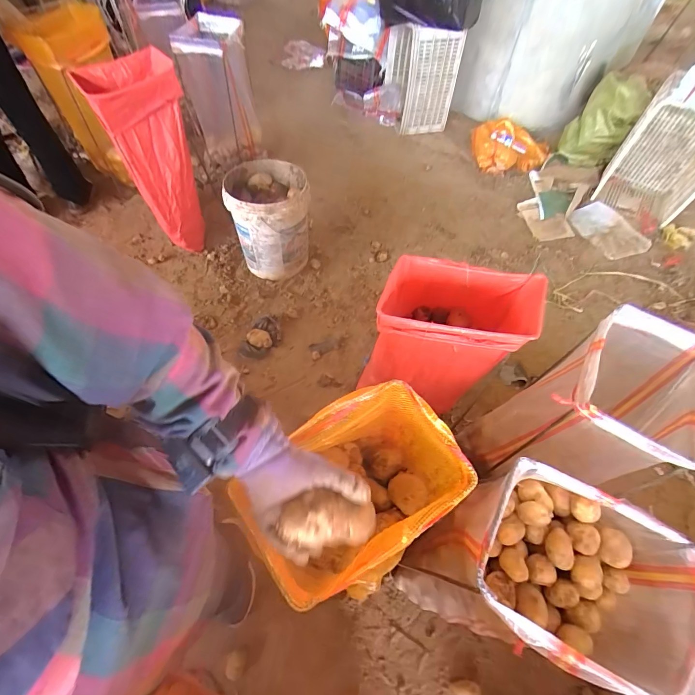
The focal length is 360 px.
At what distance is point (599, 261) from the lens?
164.2cm

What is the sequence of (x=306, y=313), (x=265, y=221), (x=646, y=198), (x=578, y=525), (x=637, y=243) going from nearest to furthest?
(x=578, y=525) < (x=265, y=221) < (x=306, y=313) < (x=637, y=243) < (x=646, y=198)

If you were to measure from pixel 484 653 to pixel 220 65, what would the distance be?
2064 millimetres

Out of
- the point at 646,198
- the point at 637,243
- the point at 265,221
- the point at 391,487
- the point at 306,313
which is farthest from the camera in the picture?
the point at 646,198

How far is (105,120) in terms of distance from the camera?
119.4 centimetres

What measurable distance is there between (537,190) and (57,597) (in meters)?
2.371

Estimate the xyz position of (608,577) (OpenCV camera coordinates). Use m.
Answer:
(0.418, 0.369, 0.576)

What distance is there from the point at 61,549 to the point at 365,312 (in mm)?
1257

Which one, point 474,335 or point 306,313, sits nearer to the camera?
point 474,335

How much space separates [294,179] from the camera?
4.446 ft

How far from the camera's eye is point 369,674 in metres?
0.865

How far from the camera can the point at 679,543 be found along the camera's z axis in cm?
49.4

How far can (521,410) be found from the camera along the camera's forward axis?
817mm

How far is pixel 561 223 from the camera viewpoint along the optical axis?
1784mm

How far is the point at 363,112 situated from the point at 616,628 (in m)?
2.517

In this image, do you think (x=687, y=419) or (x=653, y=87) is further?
(x=653, y=87)

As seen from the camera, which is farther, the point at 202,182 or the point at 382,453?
the point at 202,182

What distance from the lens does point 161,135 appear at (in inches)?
48.93

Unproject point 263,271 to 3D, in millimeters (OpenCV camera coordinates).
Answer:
(-346, -311, 1477)

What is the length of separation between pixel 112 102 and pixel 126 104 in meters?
0.040

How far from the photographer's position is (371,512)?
0.386 metres

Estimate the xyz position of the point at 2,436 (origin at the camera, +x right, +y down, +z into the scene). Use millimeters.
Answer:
(-167, 43, 174)

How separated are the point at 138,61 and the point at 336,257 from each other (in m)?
0.971
